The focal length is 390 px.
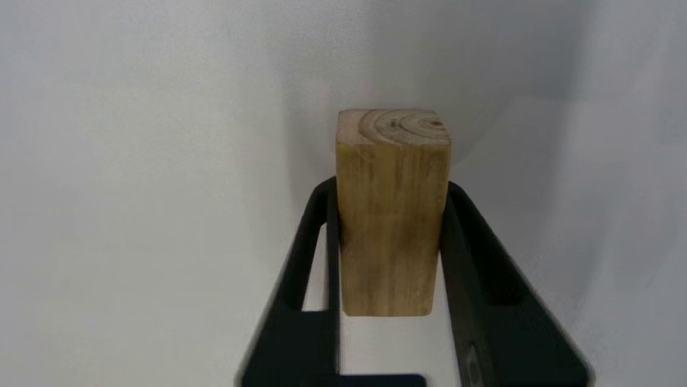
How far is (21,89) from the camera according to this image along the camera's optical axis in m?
0.14

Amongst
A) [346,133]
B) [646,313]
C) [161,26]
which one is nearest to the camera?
[346,133]

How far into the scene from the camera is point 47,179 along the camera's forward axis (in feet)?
0.49

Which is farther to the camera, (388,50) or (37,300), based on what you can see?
(37,300)

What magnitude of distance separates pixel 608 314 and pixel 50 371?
0.28 m

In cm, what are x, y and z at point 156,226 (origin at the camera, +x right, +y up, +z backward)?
(-7.4, -1.3, -15.5)

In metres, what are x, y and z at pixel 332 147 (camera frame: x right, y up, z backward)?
(-0.003, 0.015, -0.130)

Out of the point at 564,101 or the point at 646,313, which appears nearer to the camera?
the point at 564,101

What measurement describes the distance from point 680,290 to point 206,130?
7.24 inches

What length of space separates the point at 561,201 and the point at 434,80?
0.06 m

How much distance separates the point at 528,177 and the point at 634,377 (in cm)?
11.7

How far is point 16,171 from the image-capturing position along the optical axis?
151 millimetres

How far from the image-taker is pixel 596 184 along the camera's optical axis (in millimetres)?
123

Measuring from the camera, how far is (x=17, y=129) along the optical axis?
0.14 metres

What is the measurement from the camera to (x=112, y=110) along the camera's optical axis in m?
0.13

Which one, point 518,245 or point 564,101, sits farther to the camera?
point 518,245

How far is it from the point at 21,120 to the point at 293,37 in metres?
0.10

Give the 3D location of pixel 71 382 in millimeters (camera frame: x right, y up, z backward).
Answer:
(-149, -104, -213)

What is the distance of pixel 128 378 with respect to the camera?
0.20 meters

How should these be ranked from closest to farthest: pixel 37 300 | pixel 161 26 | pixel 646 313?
pixel 161 26 → pixel 646 313 → pixel 37 300

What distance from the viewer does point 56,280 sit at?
17.6cm

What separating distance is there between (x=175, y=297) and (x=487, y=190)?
0.14 m

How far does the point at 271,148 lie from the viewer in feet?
0.44
